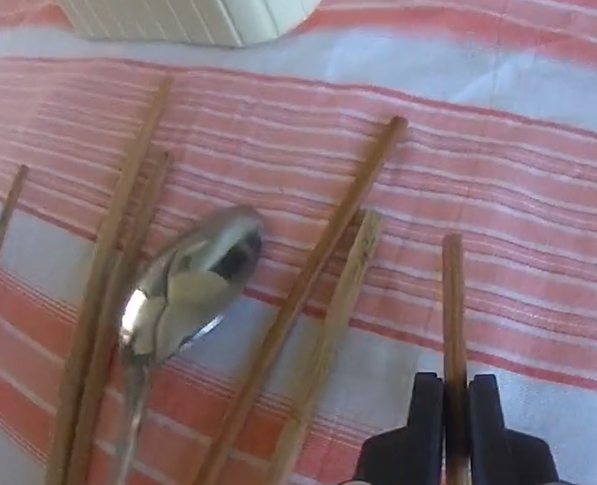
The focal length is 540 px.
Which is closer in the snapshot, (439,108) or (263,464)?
(263,464)

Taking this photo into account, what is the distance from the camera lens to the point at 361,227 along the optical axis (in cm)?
16.3

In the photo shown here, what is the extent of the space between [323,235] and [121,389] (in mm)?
85

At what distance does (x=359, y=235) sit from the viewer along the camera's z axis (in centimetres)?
16.2

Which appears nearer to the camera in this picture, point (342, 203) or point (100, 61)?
point (342, 203)

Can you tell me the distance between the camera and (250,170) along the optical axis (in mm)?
189

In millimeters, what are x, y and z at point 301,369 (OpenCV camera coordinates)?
(0, 36, 151)

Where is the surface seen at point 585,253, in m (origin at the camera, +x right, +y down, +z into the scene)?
(0.080, 0.003, 0.136)

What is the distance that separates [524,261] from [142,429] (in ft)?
0.423

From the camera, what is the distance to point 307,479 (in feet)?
0.448

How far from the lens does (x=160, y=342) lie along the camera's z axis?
16.6 centimetres

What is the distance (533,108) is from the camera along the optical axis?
0.531ft

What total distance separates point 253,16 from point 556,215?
5.21 inches

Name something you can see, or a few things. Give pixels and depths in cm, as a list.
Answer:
- wooden chopstick (455, 304): 13.6 cm

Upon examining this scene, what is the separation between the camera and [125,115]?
22.7 cm

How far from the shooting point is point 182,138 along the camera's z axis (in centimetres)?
20.8

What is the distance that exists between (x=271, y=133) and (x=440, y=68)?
0.065 m

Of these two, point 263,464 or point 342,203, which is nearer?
point 263,464
